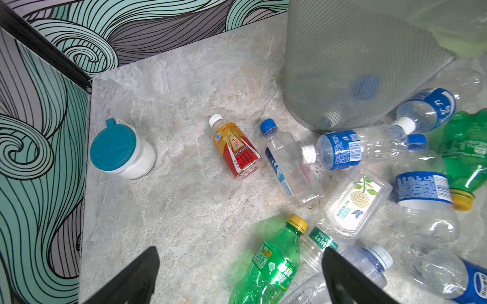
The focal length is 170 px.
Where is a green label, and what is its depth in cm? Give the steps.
Pixel: (276, 268)
Opposite edges: (264, 277), (281, 257)
Apparent size = √((281 - 264)² + (277 - 257)²) = 26 px
Real size ≈ 3.5 cm
Depth = focal length · real size / apparent size = 170 · 3.5 / 26 = 22.9 cm
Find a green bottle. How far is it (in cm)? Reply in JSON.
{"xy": [264, 283], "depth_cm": 23.3}
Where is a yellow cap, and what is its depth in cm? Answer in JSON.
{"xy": [295, 220], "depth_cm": 26.8}
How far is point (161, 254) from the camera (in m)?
0.31
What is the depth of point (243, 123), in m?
0.38
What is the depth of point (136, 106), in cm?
43.6
